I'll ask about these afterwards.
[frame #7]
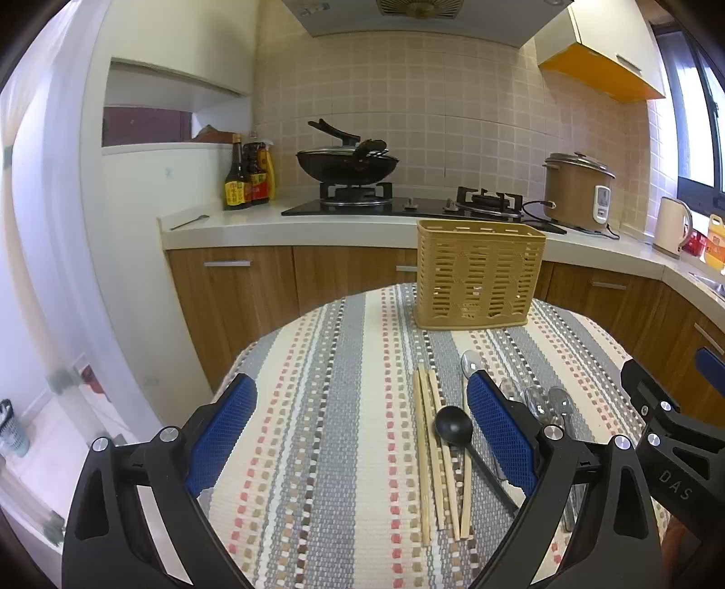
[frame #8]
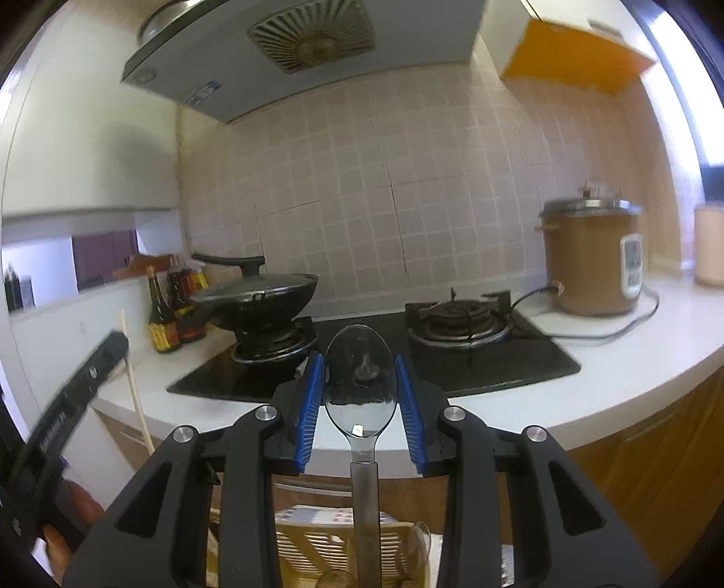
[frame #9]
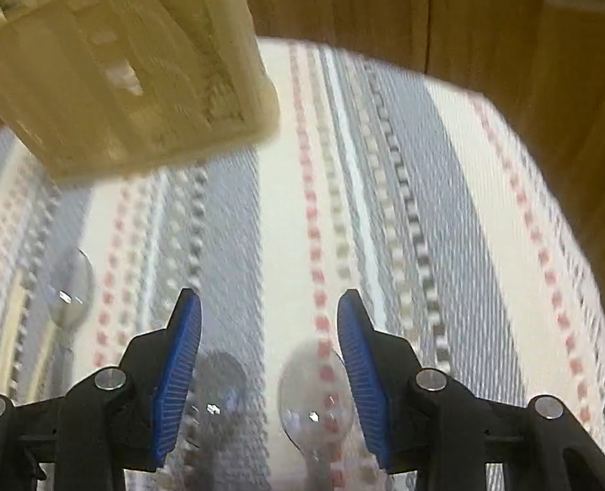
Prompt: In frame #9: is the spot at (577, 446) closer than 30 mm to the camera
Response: no

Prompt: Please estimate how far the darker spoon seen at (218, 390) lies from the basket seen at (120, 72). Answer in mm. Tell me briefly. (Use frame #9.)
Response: Approximately 176 mm.

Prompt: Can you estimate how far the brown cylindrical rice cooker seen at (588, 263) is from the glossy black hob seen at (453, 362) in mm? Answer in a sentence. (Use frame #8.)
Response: My estimate is 347 mm.

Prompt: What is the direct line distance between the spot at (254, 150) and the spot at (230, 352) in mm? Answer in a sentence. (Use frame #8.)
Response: That's roughly 660 mm.

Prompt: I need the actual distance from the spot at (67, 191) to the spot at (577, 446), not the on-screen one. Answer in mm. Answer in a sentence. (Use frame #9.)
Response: It comes to 322 mm.

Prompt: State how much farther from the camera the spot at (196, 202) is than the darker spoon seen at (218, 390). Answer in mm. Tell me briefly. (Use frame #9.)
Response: 58 mm.

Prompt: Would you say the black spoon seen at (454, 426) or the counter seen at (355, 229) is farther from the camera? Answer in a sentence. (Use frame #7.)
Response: The counter is more distant.

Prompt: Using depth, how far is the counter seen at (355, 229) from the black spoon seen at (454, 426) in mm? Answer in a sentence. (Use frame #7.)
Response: My estimate is 417 mm.

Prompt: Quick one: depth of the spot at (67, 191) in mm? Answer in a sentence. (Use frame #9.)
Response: I'd say 270 mm.

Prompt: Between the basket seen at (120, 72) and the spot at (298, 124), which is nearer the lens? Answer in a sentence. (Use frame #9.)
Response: The basket seen at (120, 72) sits closer.

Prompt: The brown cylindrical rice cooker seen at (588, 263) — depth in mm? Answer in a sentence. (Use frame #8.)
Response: Its depth is about 410 mm.

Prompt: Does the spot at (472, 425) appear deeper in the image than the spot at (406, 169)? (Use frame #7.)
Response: no

